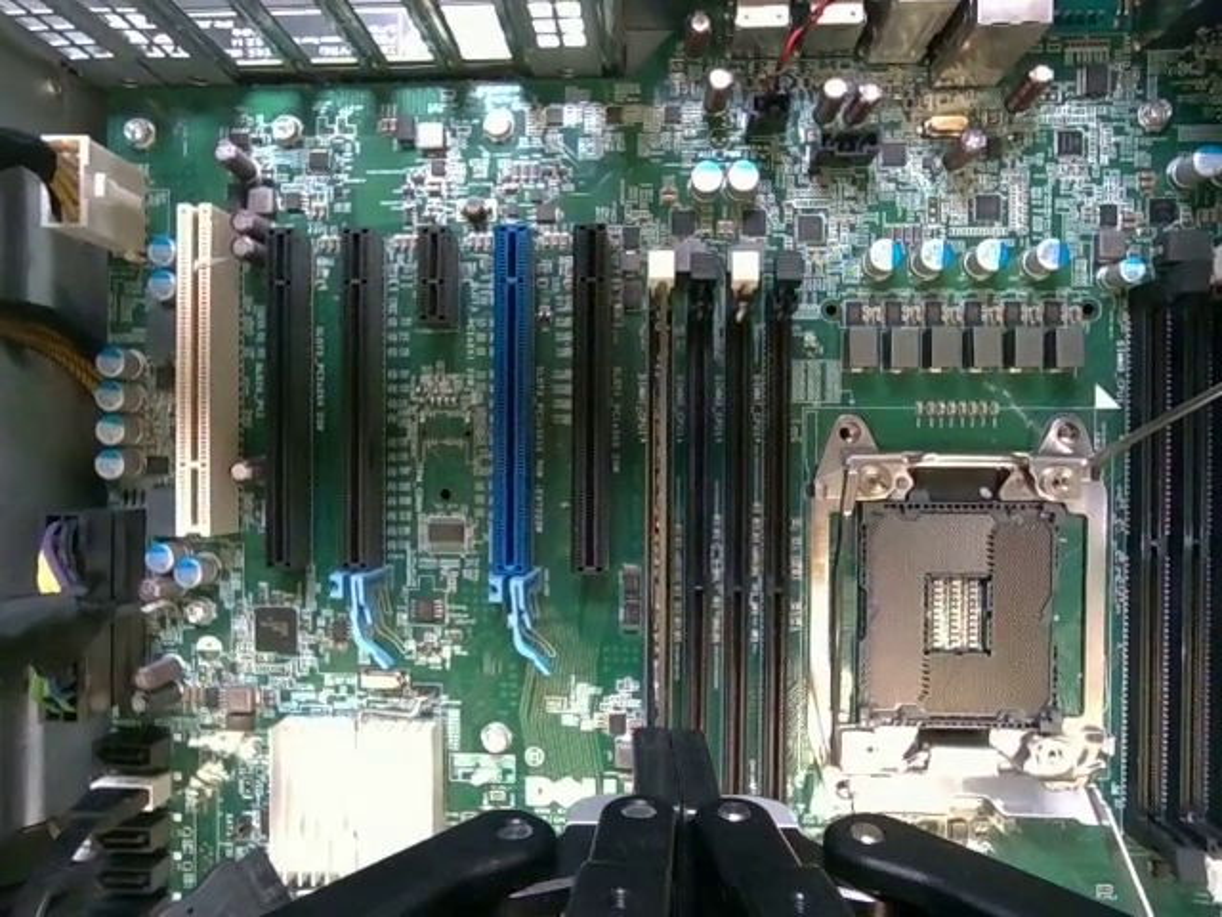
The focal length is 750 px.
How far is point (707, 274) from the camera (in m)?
0.18
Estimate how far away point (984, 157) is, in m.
0.20
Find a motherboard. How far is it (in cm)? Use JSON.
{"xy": [554, 419], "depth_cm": 20.3}
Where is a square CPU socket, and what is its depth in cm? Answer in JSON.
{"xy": [961, 574], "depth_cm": 19.6}
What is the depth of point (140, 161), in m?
0.21
